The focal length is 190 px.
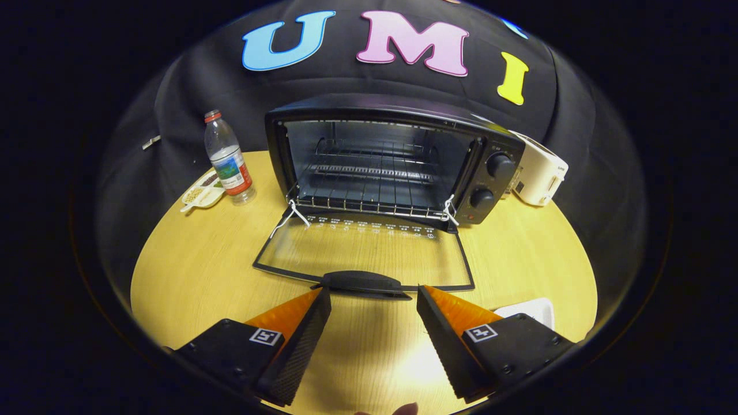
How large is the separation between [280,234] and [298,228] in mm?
33

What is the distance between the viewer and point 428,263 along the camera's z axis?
0.251 meters

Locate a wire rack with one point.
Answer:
[369,199]

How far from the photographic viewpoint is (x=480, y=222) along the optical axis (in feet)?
0.903

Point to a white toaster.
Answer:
(539, 173)

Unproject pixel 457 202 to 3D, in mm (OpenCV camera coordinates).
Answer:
(122, -22, 257)

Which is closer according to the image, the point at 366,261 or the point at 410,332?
the point at 410,332

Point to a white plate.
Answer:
[533, 311]

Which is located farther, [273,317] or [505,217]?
[505,217]

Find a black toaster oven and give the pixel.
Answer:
(392, 161)

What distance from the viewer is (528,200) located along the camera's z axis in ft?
1.150

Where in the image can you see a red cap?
(213, 116)

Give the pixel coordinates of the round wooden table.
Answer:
(190, 271)

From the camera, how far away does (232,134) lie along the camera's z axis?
235 millimetres

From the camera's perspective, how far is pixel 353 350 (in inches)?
6.38

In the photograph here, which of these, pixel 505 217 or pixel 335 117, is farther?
pixel 505 217

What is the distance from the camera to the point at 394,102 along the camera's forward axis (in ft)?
0.705

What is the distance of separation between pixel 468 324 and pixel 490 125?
0.251 meters

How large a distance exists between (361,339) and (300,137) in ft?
1.050

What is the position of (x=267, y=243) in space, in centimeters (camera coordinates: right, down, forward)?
(-16.4, 5.0, 25.7)

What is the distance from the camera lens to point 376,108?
0.166 meters

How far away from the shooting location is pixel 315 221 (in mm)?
292

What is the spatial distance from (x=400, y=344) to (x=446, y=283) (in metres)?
0.112
